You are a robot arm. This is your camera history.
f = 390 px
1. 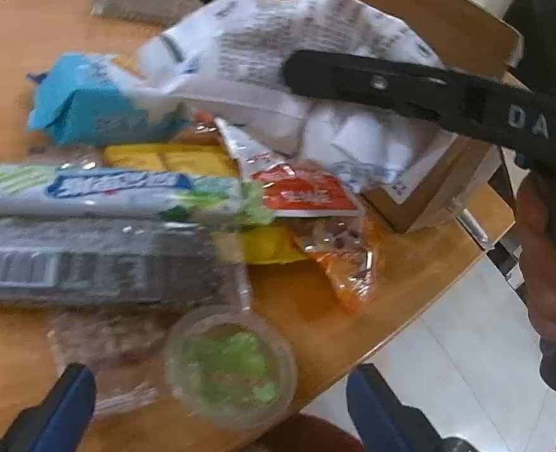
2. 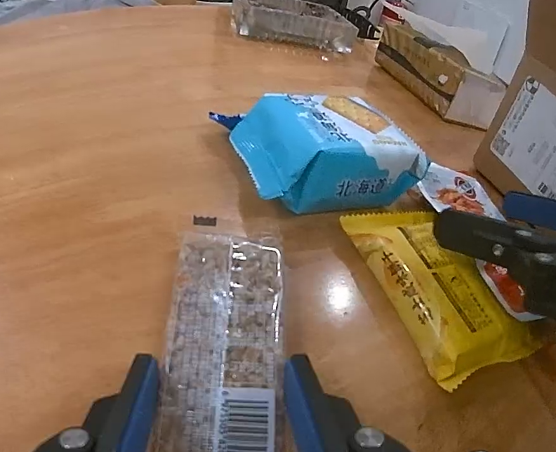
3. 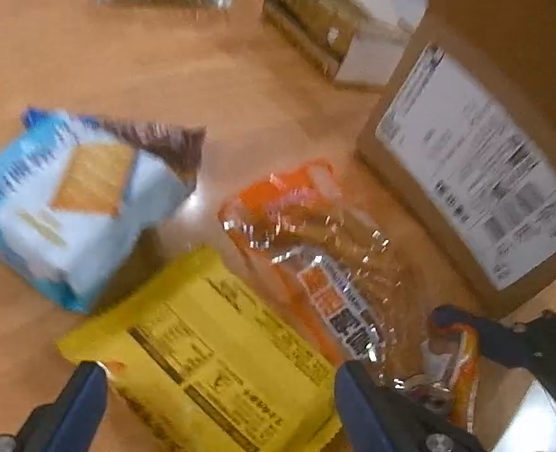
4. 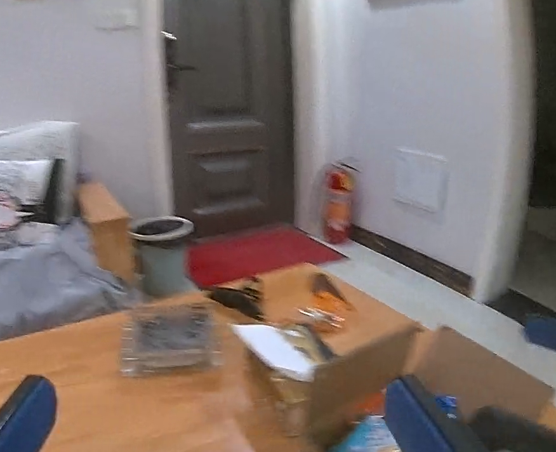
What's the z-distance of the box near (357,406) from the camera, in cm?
Around 33.6 centimeters.
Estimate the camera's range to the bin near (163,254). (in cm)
Around 157.5 centimeters.
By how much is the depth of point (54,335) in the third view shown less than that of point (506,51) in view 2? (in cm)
137.4 centimeters.
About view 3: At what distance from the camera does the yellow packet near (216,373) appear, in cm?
Around 13.4 centimeters.
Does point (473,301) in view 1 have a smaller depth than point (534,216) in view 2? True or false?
False.
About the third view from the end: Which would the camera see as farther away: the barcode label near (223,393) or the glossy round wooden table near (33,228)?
The glossy round wooden table.
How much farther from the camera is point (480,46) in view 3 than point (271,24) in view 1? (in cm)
3.0 centimeters.
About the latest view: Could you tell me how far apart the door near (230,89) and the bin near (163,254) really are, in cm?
Around 111.6 centimeters.
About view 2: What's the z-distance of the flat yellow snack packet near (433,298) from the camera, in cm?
Around 15.6 centimeters.
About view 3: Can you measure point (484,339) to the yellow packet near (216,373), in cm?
Around 13.7 centimeters.
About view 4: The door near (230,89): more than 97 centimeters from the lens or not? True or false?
True.
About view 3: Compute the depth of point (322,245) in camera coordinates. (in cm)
Around 20.1 centimeters.
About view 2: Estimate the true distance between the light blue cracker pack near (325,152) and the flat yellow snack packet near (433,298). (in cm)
Around 8.1 centimeters.
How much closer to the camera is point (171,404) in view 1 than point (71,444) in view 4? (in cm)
24.4 centimeters.
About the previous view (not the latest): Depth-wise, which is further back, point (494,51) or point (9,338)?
Point (494,51).
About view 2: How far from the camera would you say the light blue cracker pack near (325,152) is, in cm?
Around 17.8 centimeters.
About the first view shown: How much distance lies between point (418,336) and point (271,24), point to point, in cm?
Around 97.9 centimeters.
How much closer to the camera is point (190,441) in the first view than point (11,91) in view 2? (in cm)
13.1 centimeters.
